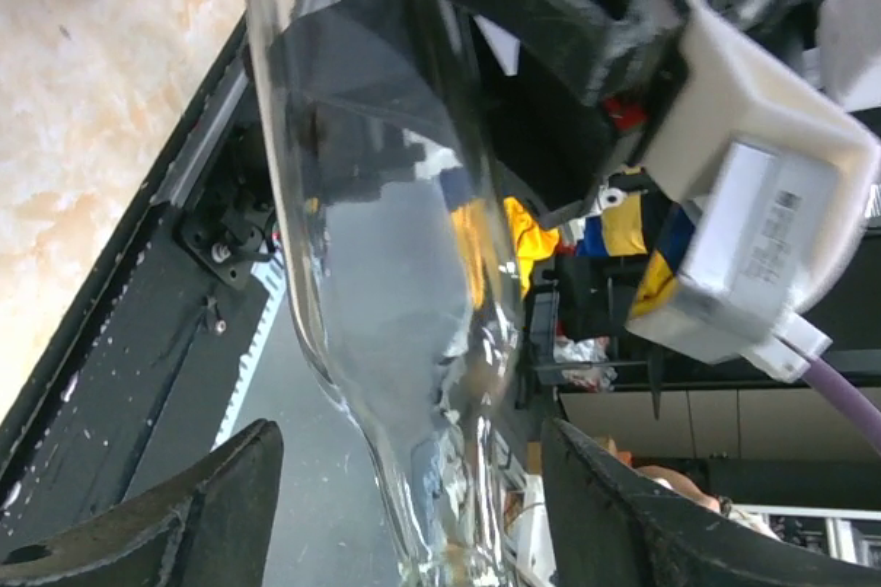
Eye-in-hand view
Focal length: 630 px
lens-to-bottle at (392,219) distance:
14.4 centimeters
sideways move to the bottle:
left: 0.4 centimeters
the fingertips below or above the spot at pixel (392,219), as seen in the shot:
below
